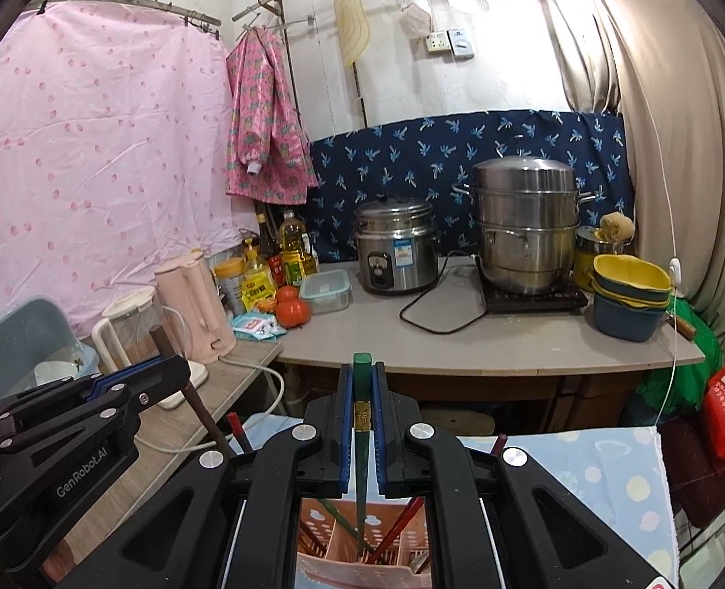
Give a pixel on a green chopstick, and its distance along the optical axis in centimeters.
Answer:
(362,386), 11.1 centimeters

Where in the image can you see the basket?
(362,555)

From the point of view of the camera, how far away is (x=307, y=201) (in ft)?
3.768

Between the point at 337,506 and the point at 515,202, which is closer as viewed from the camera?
the point at 337,506

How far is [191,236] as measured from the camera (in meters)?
0.853

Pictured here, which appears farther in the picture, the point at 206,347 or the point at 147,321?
the point at 206,347

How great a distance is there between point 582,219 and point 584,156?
216mm

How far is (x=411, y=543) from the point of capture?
24.0 centimetres

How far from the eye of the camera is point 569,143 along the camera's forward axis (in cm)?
71.8

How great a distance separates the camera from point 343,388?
0.100 metres

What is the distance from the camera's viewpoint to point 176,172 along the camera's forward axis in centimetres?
76.1

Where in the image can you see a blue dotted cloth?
(603, 483)

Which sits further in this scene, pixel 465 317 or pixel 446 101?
pixel 446 101

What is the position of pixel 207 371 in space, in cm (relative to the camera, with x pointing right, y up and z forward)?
(-33.5, -16.4, 57.0)

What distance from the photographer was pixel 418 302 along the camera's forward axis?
813mm

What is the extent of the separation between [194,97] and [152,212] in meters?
0.459

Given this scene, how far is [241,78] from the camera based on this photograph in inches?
32.45

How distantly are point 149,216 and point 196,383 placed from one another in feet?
1.664

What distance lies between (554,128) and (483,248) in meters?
0.538

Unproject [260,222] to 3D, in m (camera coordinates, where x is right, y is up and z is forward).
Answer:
(-0.352, 0.250, 0.975)
